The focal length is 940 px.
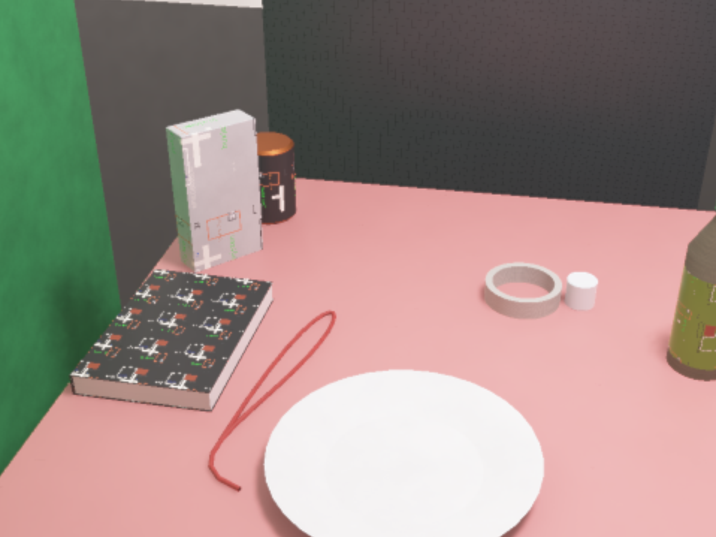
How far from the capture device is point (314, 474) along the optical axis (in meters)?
0.868

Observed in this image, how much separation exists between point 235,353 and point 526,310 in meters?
0.340

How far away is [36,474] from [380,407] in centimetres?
32.7

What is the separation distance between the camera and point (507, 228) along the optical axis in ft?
4.253

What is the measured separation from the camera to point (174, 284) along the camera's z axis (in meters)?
1.123

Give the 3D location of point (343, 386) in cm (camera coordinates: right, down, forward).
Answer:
(-1.5, 12.1, 96.2)

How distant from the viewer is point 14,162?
1.255 m

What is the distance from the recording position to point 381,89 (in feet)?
5.403

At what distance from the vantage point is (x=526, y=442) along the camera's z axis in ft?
2.904

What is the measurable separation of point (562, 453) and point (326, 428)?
231mm

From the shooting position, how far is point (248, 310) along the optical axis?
42.29 inches

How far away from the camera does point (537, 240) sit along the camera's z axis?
1266 mm

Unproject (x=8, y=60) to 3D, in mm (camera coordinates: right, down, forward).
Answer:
(-441, -263, 1218)

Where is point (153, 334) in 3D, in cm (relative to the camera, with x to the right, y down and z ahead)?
(-22.1, 7.1, 103.5)

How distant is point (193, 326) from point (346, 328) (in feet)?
0.562

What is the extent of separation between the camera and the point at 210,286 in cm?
111.9
